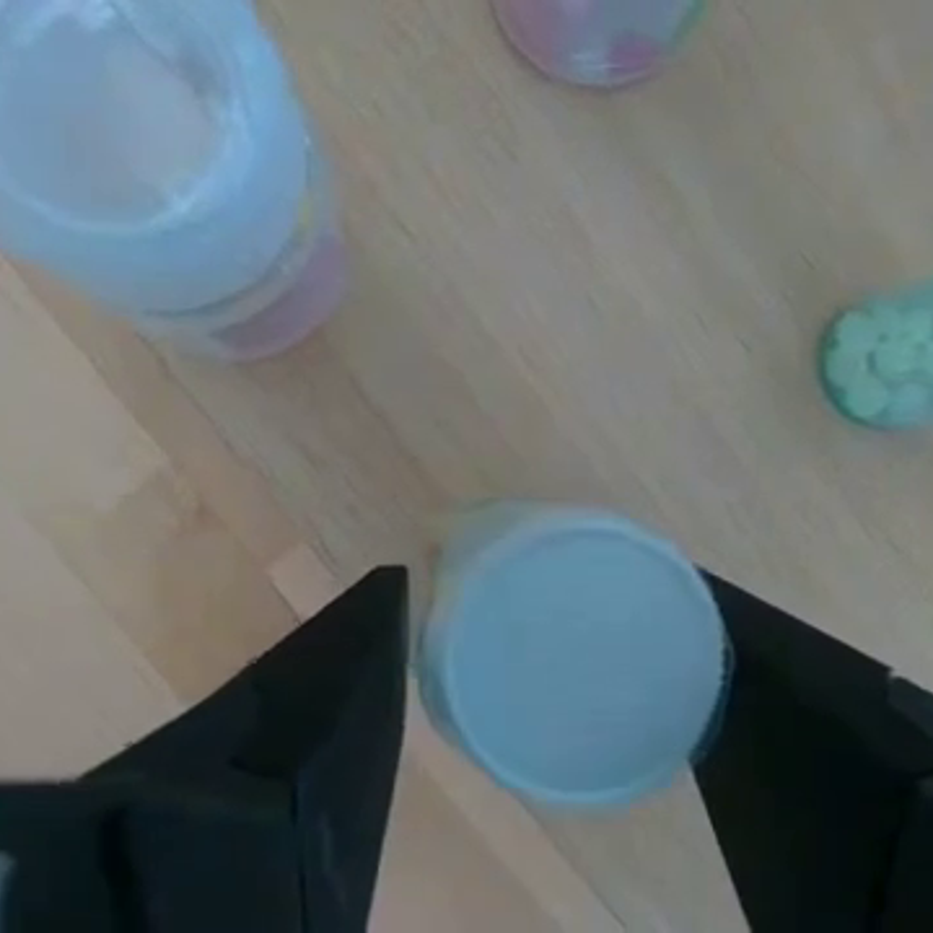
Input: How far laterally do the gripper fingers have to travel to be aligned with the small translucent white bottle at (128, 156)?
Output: Roughly 0.040 metres to the left.
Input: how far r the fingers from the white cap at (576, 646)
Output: It's 0.035 metres.
